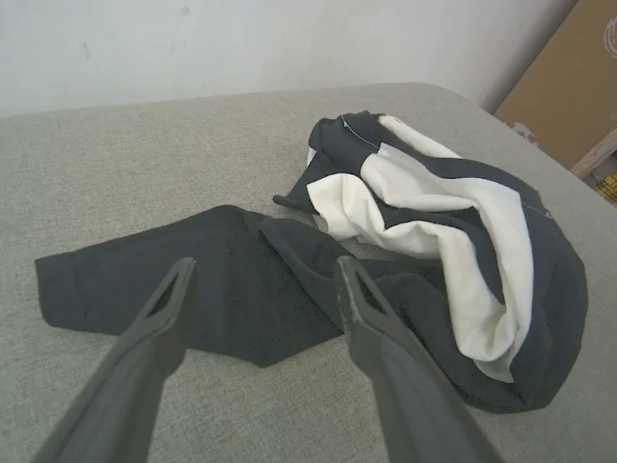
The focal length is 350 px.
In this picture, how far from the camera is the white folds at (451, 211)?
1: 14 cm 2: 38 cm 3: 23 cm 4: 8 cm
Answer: 3
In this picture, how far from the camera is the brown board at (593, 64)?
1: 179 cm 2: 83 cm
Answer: 2
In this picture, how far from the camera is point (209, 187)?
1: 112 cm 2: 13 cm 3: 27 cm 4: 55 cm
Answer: 3
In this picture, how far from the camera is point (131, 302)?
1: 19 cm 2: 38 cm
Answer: 1
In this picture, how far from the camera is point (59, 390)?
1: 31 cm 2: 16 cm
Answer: 2
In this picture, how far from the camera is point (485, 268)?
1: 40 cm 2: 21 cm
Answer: 2
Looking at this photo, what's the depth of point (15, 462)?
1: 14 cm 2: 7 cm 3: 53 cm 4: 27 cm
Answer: 1
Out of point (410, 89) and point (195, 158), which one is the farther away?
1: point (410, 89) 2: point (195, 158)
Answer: 1
